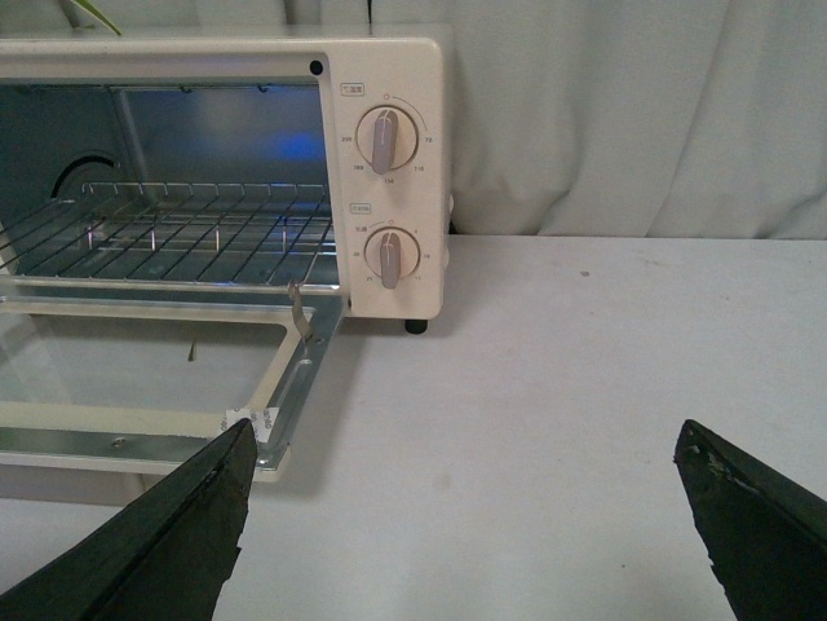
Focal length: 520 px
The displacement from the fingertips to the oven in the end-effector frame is 2.3 cm left, 0.1 cm up and 22.8 cm forward.
